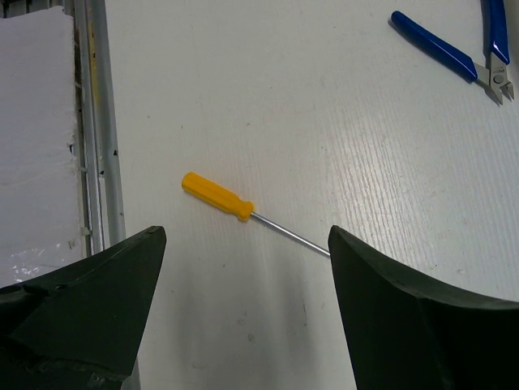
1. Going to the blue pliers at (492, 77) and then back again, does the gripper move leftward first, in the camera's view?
no
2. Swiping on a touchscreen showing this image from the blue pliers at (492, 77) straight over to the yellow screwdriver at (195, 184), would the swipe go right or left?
left
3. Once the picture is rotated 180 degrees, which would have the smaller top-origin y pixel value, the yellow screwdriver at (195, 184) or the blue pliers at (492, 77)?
the yellow screwdriver
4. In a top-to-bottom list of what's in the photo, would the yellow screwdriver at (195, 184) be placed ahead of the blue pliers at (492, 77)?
no
